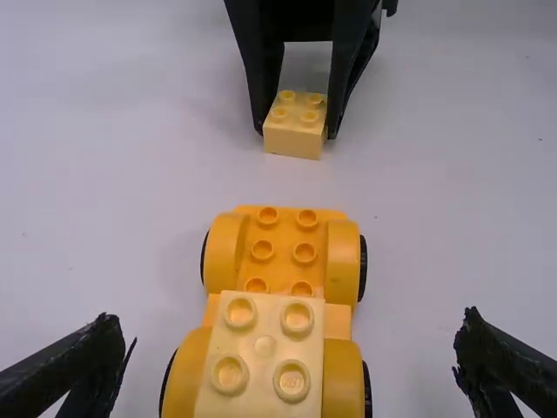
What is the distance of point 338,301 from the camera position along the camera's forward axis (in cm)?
12.0

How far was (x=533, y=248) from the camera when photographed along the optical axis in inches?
6.10

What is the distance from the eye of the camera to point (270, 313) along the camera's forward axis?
0.100 m

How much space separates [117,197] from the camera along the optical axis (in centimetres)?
18.0

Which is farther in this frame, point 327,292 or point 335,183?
point 335,183

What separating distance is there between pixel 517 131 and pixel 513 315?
12.2cm

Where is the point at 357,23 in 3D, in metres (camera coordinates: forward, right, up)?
(0.159, 0.034, 0.089)

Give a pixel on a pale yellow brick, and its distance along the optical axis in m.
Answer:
(263,370), 0.091 m

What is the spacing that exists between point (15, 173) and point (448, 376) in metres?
0.241

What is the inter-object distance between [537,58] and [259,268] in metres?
0.271

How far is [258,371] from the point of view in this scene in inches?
3.57

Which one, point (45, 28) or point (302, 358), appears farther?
point (45, 28)

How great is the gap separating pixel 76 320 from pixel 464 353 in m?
0.144

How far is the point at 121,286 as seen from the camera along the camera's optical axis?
14.9 centimetres

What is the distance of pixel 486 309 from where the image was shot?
138 millimetres

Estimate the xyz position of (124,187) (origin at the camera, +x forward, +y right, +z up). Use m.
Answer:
(0.185, -0.088, 0.013)

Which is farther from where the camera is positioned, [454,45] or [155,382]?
[454,45]

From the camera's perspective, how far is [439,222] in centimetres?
16.5
